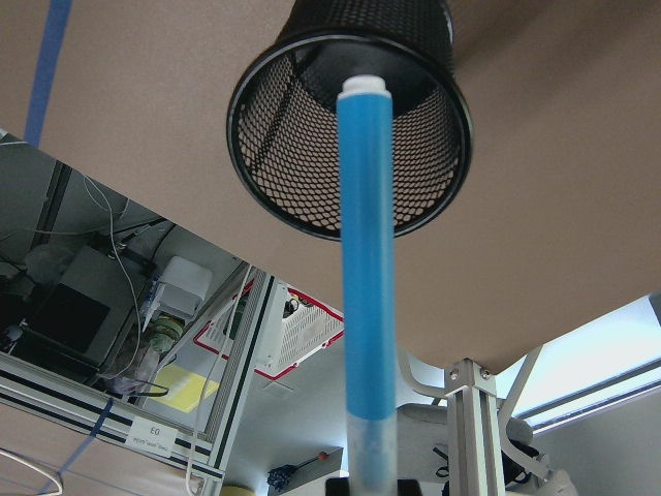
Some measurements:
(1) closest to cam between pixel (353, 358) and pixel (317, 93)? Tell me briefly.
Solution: It's pixel (353, 358).
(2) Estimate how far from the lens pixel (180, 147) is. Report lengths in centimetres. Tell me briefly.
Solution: 31.1 cm.
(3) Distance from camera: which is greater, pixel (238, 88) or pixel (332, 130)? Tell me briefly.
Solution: Pixel (332, 130), by depth.
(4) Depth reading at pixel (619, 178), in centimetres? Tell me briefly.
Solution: Roughly 28.0 cm.
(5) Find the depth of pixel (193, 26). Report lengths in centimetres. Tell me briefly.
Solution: Around 25.3 cm.
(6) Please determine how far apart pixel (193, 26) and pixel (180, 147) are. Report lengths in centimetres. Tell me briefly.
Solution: Estimated: 8.2 cm.
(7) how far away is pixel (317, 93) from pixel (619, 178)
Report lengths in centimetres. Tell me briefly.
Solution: 18.4 cm
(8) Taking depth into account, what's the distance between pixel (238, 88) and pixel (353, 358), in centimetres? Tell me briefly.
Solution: About 10.0 cm.
